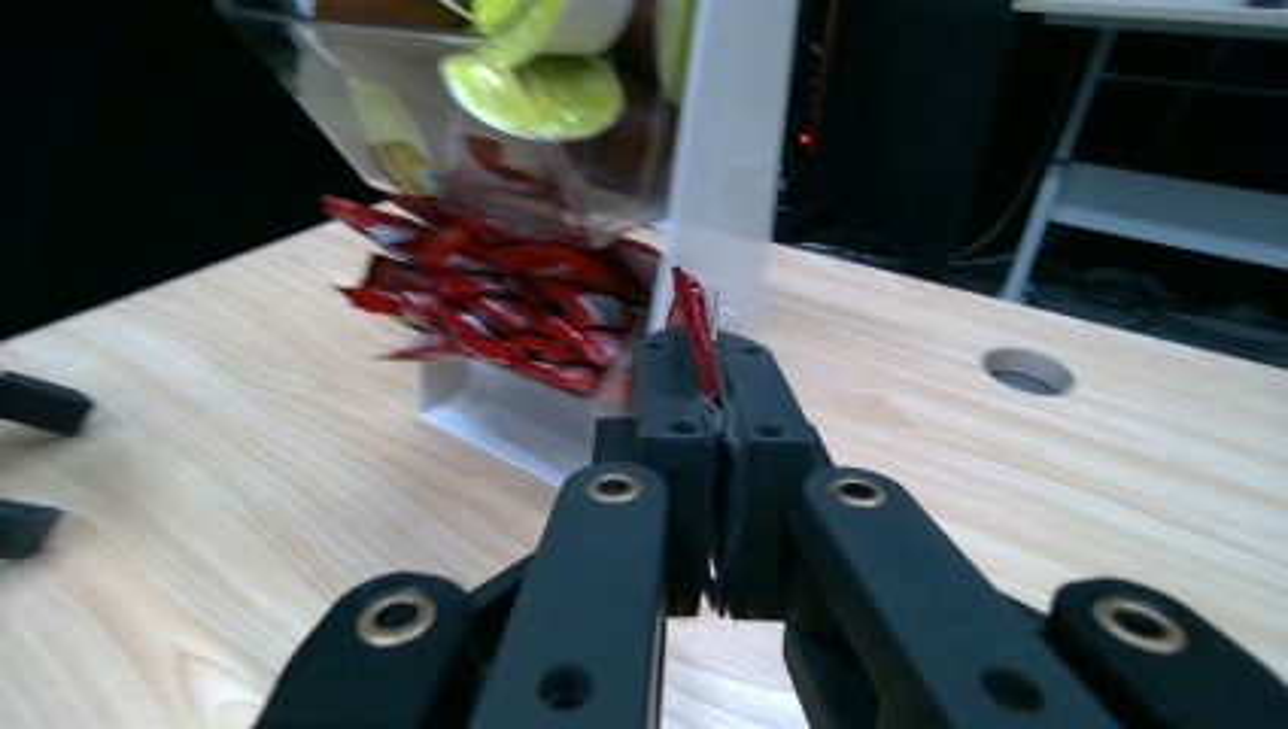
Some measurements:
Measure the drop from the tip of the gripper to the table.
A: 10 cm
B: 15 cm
B: 15 cm
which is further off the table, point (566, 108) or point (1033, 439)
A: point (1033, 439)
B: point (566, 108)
B: point (566, 108)
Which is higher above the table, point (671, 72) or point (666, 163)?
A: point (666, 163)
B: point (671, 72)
B: point (671, 72)
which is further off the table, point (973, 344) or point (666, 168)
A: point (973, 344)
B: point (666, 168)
B: point (666, 168)
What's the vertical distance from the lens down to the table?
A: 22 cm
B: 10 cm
A: 22 cm
